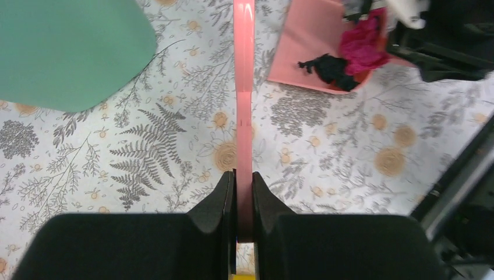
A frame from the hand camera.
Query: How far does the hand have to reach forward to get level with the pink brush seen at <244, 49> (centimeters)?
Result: 3.9 cm
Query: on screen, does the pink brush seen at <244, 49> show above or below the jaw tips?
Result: above
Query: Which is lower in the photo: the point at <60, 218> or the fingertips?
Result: the point at <60, 218>
